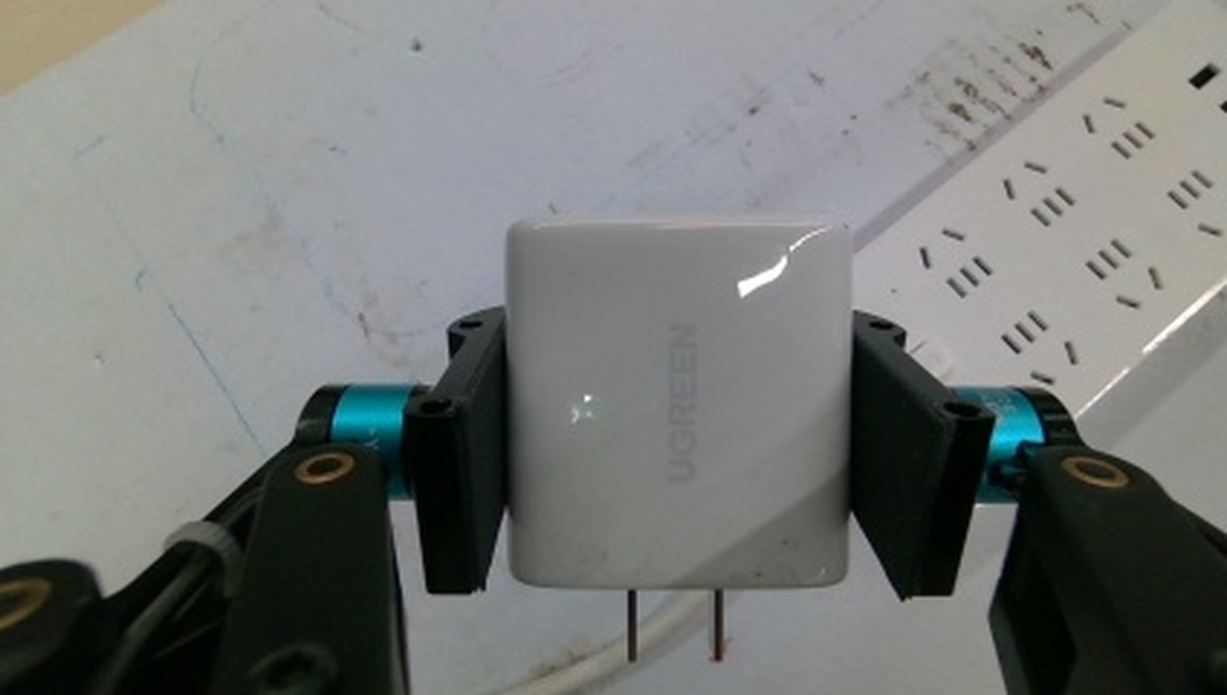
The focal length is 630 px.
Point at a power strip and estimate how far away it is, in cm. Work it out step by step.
Pixel: (1080, 247)
Edge pixels: (1016, 128), (1177, 329)
Apparent size = √((1177 − 1016)² + (329 − 128)²) = 258 px
True size ≈ 8.7 cm
Distance = focal length × true size ÷ apparent size = 630 × 8.7 ÷ 258 = 21.2 cm
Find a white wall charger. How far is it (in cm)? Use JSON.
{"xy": [672, 421], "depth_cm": 8.5}
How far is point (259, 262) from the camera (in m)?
0.249
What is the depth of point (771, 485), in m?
0.087
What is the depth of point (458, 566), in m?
0.078
